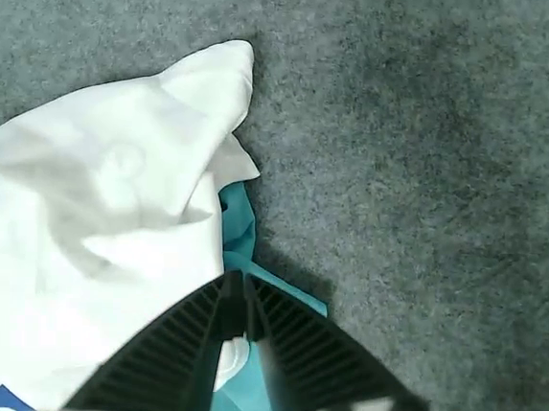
Seen from the camera, of pixel column 158, row 69 and the crumpled white shirt at column 88, row 227 the further one is pixel column 158, row 69.
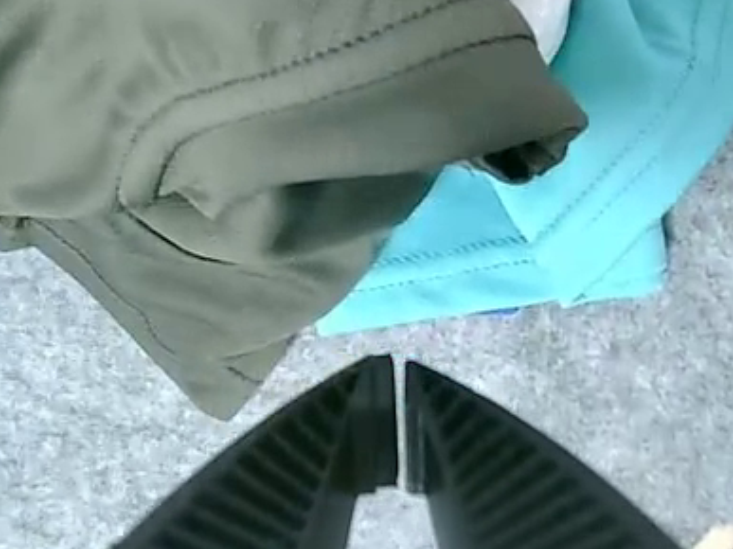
Seen from the camera, of the olive shirt at column 167, row 27 and pixel column 235, row 375 the further one is pixel column 235, row 375.
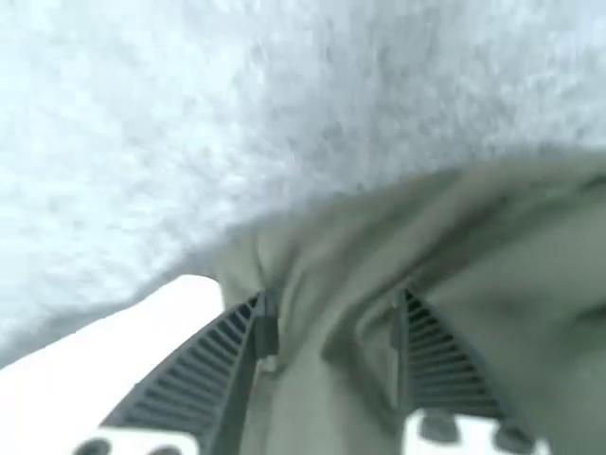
Seen from the camera, of pixel column 231, row 366 and pixel column 205, row 286 the further one is pixel column 205, row 286.
